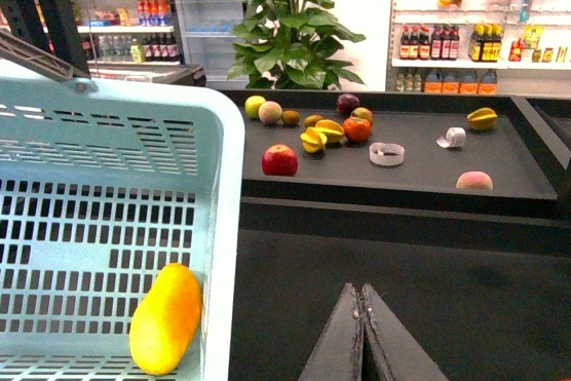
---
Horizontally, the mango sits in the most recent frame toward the left.
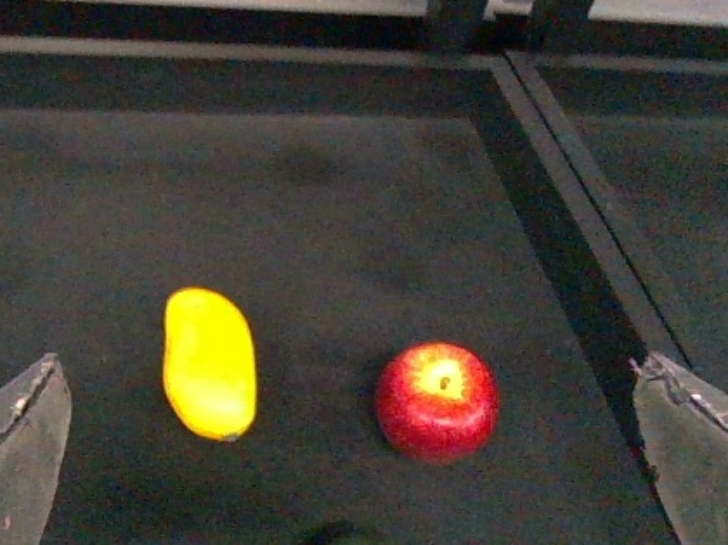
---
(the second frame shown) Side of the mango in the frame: left.
